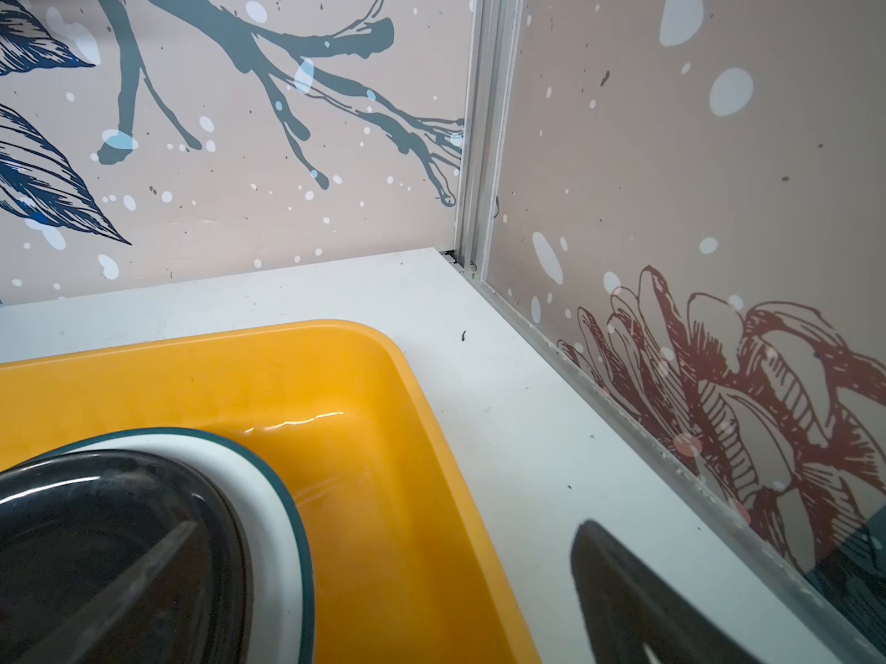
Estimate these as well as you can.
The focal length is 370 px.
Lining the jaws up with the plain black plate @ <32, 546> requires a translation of 149 mm to the left and 57 mm down.
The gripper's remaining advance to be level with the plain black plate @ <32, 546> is 37 mm.
